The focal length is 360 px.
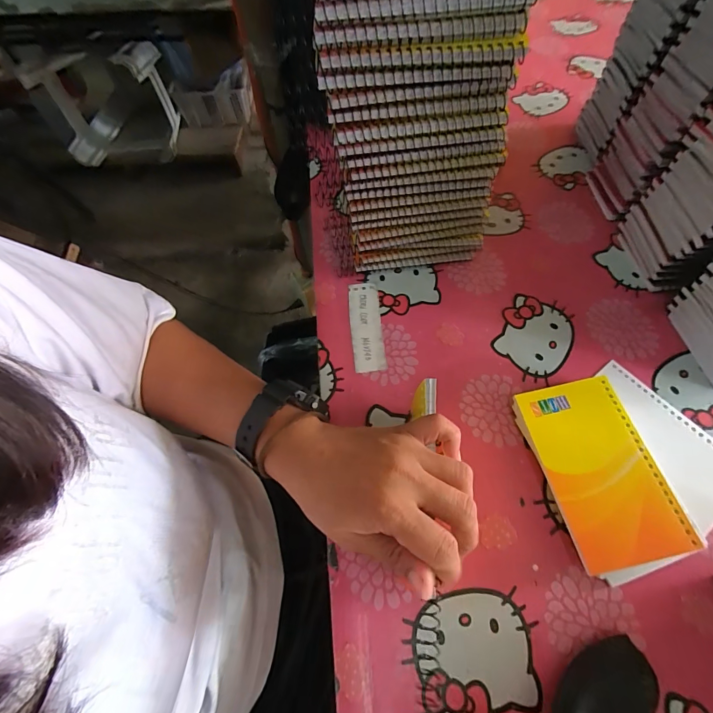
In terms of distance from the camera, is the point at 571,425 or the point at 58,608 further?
the point at 571,425

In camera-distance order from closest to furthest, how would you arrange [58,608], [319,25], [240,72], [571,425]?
[58,608]
[319,25]
[571,425]
[240,72]

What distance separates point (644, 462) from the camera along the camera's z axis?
0.264 m

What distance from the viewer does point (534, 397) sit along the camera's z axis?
0.296 metres

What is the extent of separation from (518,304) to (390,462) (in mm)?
249

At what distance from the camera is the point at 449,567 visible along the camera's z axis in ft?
0.627

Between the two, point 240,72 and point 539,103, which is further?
point 240,72

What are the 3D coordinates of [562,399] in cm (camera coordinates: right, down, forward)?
(17.1, 3.5, 29.3)

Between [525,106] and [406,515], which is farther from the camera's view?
[525,106]

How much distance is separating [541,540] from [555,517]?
0.021 m

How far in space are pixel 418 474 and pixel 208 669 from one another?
0.702ft

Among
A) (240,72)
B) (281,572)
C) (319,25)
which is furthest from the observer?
(240,72)

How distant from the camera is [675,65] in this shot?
0.332 metres

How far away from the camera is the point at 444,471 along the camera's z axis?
213 mm

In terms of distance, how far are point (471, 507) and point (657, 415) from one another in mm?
231

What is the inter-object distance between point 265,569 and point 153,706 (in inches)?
4.86

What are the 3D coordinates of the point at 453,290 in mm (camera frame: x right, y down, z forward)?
(106, -72, 387)

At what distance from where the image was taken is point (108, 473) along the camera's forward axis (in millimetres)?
205

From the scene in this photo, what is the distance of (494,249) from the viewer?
412 mm

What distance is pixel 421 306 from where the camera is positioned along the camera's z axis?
1.249ft

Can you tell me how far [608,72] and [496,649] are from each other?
617 millimetres

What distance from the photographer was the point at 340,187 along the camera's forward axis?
1.014ft

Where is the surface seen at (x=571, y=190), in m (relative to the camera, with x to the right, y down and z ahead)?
(0.270, -0.208, 0.440)
